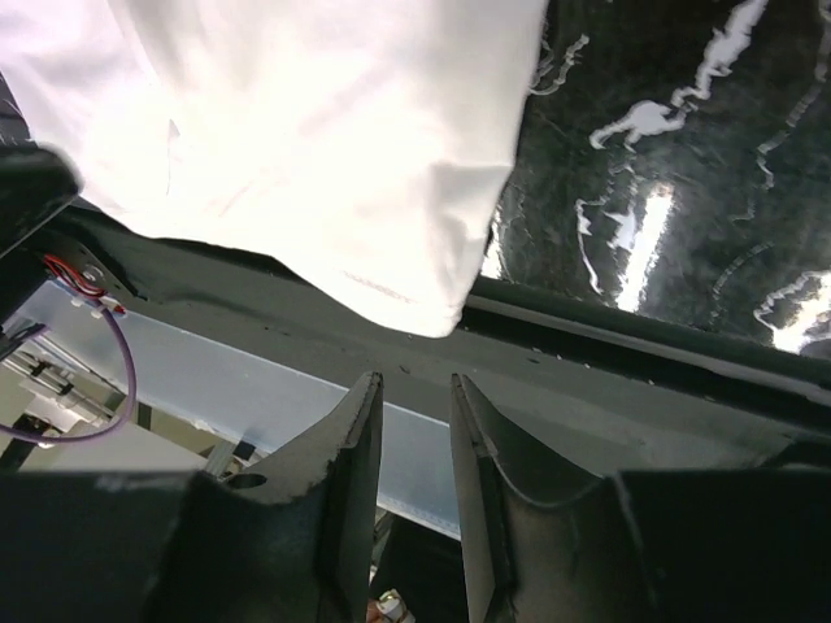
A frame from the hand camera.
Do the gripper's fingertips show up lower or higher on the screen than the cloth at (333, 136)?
The gripper's fingertips are lower in the photo.
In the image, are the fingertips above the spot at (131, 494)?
Yes.
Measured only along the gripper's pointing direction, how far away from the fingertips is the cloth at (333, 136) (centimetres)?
Looks like 6.2 centimetres.
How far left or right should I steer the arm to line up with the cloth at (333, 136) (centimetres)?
I'd say 2.5 centimetres to the left.
